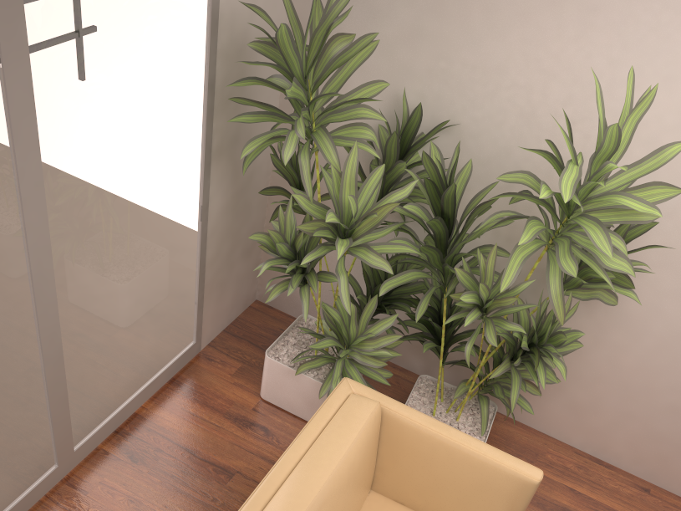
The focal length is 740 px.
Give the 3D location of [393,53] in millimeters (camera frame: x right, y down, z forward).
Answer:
(239, -888, 3417)

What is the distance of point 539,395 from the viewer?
3628mm

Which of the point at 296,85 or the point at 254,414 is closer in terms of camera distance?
the point at 296,85

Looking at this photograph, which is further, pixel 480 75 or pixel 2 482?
pixel 480 75

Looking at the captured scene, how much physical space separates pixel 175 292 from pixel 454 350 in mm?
1363

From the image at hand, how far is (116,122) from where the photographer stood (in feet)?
8.86

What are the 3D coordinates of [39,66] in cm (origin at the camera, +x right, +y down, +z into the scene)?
(-89, -56, 228)

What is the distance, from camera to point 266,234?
319 centimetres

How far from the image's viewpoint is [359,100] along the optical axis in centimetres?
282

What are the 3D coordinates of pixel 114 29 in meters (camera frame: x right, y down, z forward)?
(-0.74, -0.73, 2.53)

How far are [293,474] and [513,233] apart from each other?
5.52 feet

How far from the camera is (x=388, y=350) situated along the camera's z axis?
131 inches

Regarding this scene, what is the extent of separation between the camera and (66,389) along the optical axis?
9.81ft

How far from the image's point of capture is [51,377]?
2867 mm

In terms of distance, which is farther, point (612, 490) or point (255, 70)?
point (612, 490)

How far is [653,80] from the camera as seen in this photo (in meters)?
2.97

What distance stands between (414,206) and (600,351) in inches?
51.7

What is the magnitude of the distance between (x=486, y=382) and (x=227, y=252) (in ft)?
4.91

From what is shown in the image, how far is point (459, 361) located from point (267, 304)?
142 cm

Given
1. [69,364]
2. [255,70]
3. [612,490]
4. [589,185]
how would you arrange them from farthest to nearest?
1. [612,490]
2. [255,70]
3. [69,364]
4. [589,185]

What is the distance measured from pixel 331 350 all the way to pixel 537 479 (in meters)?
1.45

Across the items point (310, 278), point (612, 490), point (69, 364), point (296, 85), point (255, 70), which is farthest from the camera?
point (612, 490)

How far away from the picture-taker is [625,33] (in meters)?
2.95
